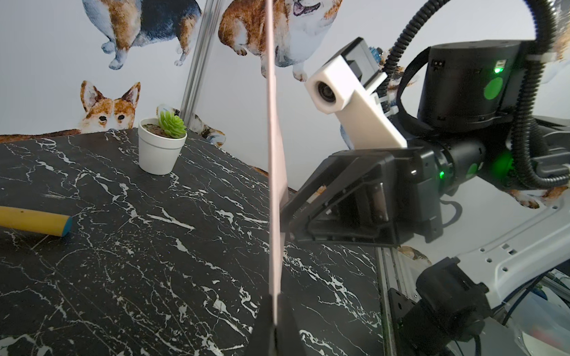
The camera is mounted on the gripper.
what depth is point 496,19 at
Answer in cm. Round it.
The camera is 50 centimeters from point 496,19.
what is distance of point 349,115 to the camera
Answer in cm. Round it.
The camera is 18 centimeters from point 349,115.
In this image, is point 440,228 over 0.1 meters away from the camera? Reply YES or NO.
YES
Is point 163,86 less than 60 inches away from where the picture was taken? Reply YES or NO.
YES
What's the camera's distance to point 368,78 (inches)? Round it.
Close to 7 inches.
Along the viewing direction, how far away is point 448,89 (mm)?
Looks like 183 millimeters.
